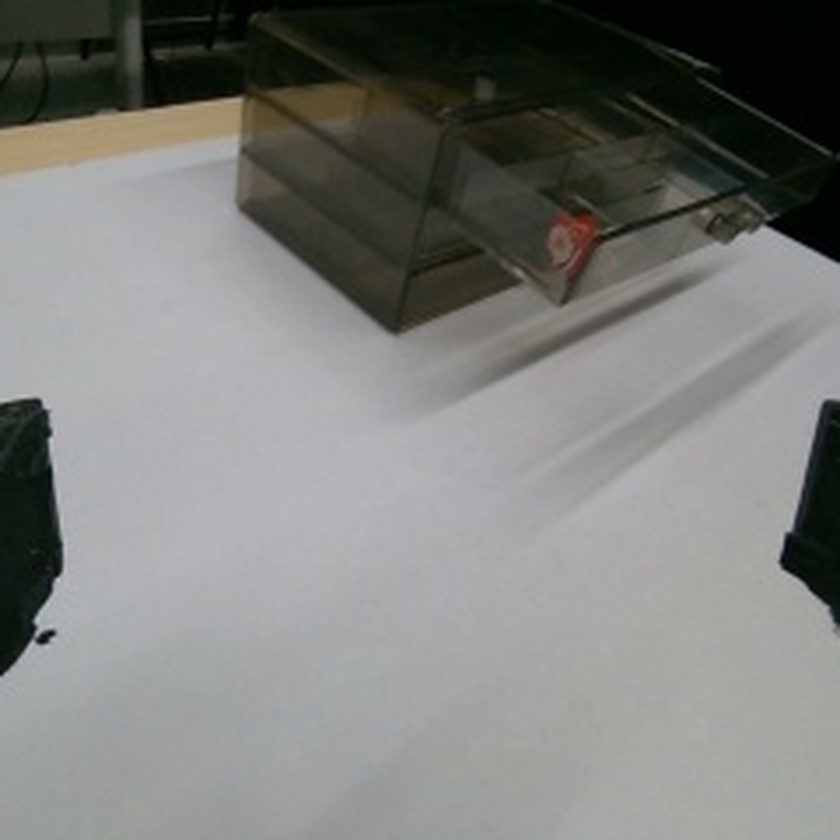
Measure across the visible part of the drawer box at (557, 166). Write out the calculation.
Real size ≈ 30.9 cm
Edges: (236, 166), (831, 166)
Size in the image = 831 - 236 = 595 px
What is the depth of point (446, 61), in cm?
45.0
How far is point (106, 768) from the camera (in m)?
0.198
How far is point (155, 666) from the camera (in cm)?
22.1
